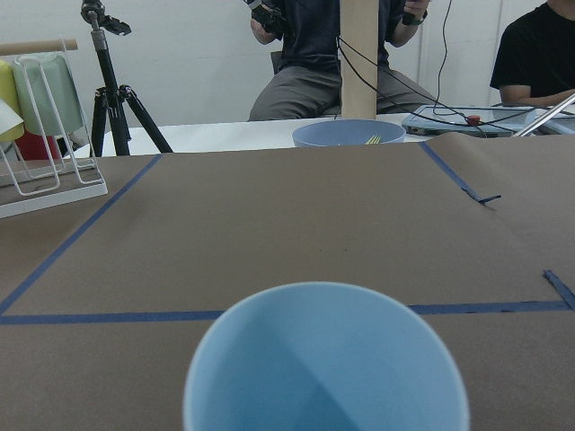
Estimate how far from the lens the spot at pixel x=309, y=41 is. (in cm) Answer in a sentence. It's roughly 150.3 cm from the lens.
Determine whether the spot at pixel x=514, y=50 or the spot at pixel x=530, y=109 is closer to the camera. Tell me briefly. Looks like the spot at pixel x=530, y=109.
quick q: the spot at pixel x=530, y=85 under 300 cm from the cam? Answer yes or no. Yes
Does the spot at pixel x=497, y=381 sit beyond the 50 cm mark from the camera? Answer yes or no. No
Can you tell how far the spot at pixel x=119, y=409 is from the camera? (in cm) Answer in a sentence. It's 22.3 cm away.
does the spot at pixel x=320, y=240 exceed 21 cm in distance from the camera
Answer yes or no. Yes
